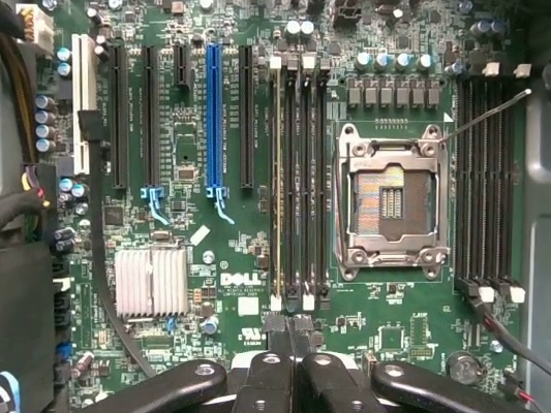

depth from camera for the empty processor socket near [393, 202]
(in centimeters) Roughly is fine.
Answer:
27 centimeters
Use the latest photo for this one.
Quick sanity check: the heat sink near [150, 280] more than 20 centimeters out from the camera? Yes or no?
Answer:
yes
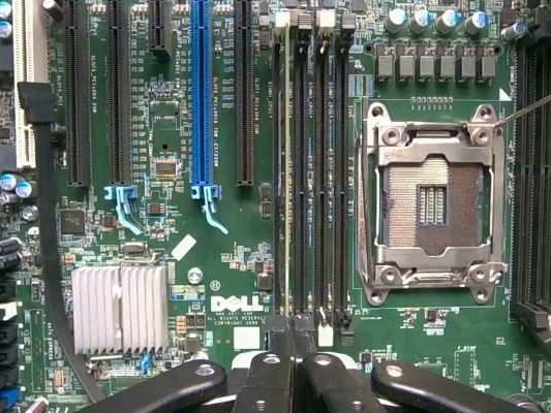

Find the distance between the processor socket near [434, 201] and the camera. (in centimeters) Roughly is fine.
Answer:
21 centimeters
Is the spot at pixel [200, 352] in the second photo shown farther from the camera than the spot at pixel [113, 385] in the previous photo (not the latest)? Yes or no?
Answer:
no
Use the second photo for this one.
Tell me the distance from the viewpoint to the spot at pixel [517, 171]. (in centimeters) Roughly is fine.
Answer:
21 centimeters
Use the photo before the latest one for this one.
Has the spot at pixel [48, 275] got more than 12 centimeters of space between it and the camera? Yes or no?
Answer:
yes
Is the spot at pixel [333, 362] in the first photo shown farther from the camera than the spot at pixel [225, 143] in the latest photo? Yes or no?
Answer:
no
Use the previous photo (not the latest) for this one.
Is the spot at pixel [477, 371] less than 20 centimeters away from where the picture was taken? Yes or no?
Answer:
no
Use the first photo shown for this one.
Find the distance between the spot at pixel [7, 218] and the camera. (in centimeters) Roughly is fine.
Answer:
20 centimeters
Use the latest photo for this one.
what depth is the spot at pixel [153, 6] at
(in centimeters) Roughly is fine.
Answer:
19 centimeters
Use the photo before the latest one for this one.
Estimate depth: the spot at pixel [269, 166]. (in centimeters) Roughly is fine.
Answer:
27 centimeters
